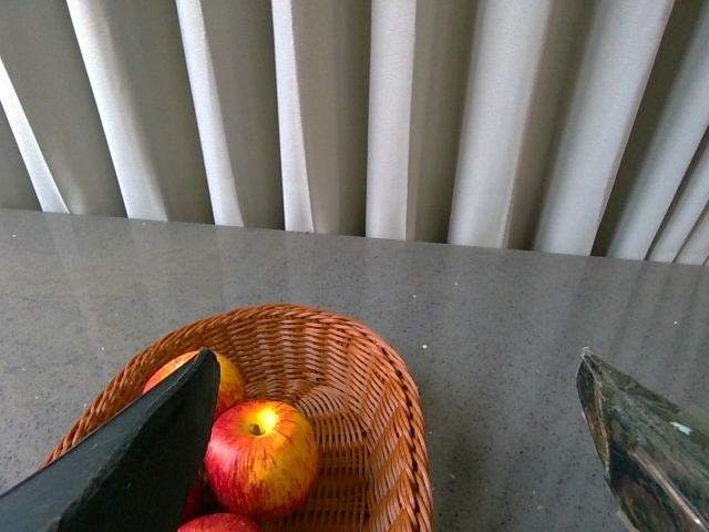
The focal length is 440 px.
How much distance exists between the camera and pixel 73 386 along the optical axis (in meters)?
0.42

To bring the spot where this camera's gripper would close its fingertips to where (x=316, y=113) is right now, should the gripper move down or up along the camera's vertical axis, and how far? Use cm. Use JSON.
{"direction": "up", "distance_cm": 23.0}

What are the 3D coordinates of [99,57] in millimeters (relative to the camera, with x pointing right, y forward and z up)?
(-334, 573, 281)

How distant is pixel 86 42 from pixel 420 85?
0.43 meters

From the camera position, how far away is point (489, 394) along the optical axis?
416mm

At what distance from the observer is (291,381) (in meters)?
0.40

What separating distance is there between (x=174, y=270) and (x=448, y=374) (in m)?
0.39

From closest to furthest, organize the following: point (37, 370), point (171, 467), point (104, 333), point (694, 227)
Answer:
point (171, 467) < point (37, 370) < point (104, 333) < point (694, 227)

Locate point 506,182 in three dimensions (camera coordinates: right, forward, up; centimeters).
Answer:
(20.9, 60.5, 12.3)

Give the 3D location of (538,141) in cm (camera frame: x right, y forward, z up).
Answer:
(25.0, 59.4, 17.6)

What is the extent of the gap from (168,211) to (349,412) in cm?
50.9

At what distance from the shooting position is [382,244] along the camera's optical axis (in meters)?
0.68

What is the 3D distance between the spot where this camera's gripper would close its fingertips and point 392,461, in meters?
0.22

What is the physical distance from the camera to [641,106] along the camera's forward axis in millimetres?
548

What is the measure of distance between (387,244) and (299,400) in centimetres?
34.4

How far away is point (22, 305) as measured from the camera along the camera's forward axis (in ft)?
1.74

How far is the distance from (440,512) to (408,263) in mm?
361

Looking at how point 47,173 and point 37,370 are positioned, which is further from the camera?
point 47,173

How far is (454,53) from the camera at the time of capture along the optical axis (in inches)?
22.03

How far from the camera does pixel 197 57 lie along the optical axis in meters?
0.56

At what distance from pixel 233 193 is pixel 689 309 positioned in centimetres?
63.2

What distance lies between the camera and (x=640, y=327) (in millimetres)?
508

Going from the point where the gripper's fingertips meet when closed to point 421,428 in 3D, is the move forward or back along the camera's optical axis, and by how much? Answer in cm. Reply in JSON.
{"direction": "forward", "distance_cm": 18.9}

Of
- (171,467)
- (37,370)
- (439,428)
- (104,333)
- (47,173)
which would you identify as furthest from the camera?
(47,173)

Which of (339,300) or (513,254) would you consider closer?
(339,300)

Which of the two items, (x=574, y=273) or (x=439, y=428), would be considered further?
(x=574, y=273)

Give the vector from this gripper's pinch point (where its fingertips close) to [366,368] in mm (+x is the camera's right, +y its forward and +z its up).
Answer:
(1, 263, -58)
